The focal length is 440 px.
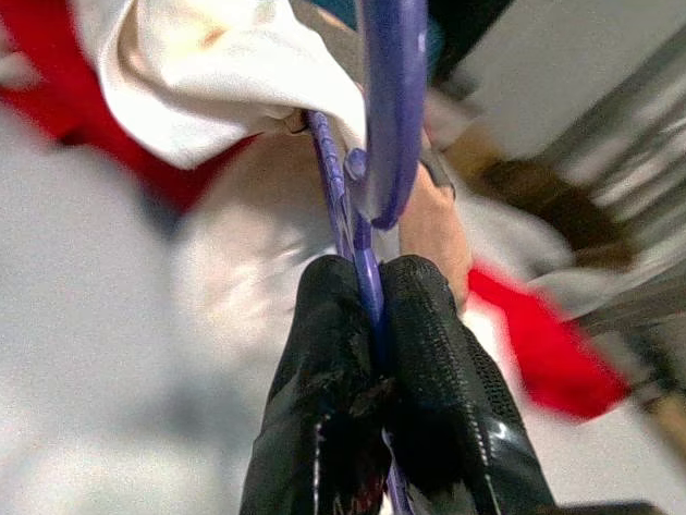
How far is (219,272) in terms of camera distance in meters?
0.24

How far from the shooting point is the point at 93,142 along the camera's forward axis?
246 mm

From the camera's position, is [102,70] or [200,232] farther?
[200,232]

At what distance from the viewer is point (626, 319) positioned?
3.557 ft

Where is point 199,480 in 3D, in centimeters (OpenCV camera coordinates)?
(-5.5, 8.6, 16.9)

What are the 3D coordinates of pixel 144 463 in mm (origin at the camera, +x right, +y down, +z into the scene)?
(-72, 75, 160)

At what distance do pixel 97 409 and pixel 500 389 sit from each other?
6.06 inches

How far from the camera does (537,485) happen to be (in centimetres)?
5.4

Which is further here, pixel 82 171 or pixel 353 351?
pixel 82 171

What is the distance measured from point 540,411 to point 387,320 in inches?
15.24

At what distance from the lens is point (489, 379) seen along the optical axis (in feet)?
0.20

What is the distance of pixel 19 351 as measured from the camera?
15.7cm

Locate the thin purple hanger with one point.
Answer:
(388,94)

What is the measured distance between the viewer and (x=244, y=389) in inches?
8.17

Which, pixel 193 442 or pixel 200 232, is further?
pixel 200 232

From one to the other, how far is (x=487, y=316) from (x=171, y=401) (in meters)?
0.30

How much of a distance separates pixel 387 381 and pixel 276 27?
16.0 centimetres

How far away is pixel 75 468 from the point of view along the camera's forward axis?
0.15 meters
